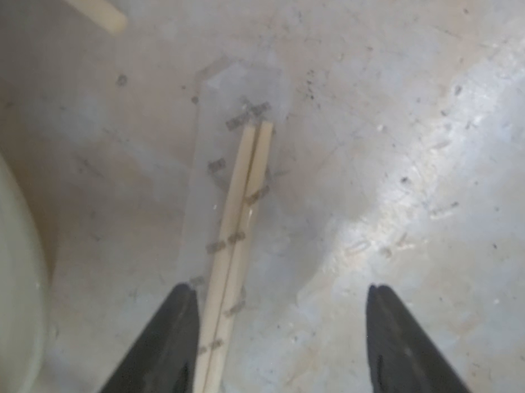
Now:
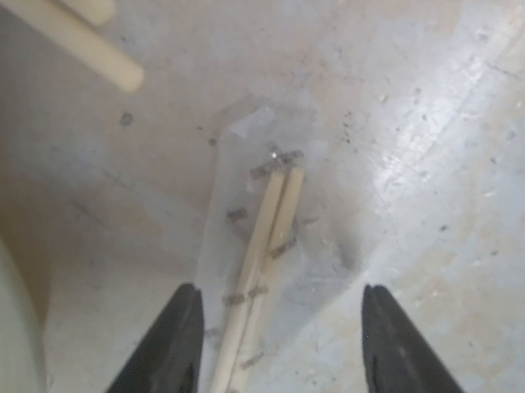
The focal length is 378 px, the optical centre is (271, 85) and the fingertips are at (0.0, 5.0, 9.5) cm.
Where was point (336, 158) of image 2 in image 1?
[302, 113]
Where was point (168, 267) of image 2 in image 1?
[158, 218]
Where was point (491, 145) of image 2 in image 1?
[441, 100]
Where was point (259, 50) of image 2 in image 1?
[231, 16]
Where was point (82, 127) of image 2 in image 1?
[85, 88]
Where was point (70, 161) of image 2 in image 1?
[75, 119]
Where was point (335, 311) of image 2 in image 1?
[311, 264]
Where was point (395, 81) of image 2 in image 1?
[350, 41]
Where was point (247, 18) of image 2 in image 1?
out of view
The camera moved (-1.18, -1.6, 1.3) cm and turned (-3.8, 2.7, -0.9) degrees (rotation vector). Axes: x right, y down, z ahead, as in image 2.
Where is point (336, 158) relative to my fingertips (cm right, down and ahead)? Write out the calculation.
Match in image 1: (302, 113)
Lens distortion: small
With the camera's turn undone = (302, 113) rotated by (3.8, -2.7, 0.9) degrees = (284, 88)
Disparity in y = 88 - 158 = -70 px
Pixels from centre = 88 - 85 = 3 px
Depth = (focal length × move down - pixels from centre × move ahead) / disparity = (378 × (-1.6) - 3 × 1.3) / (-70) = (-604.8 - 3.9) / (-70) = -608.7 / (-70) = 8.7 cm
Right of the camera = (x - centre x) × depth / focal length = (336 - 271) × 8.7 / 378 = 1.5 cm
Down from the camera = (y - centre y) × depth / focal length = (158 - 85) × 8.7 / 378 = 1.7 cm
From the fingertips = (right, down, depth) - fingertips = (1.5, 1.7, 8.7) - (0.0, 5.0, 9.5) = (1.5, -3.3, -0.8) cm
Between the fingers? no
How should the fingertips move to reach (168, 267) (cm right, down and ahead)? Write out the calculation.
Match in image 1: (158, 218)
Lens distortion: small
With the camera's turn undone = (158, 218) rotated by (3.8, -2.7, 0.9) degrees = (139, 190)
Disparity in y = 190 - 267 = -77 px
Pixels from centre = 190 - 85 = 105 px
Depth = (focal length × move down - pixels from centre × move ahead) / disparity = (378 × (-1.6) - 105 × 1.3) / (-77) = (-604.8 - 136.5) / (-77) = -741.3 / (-77) = 9.6 cm
Right of the camera ≈ -2.6 cm
Down from the camera ≈ 4.3 cm
From the fingertips = (right, down, depth) - fingertips = (-2.6, 4.3, 9.6) - (0.0, 5.0, 9.5) = (-2.6, -0.7, 0.1) cm
Between the fingers? maybe
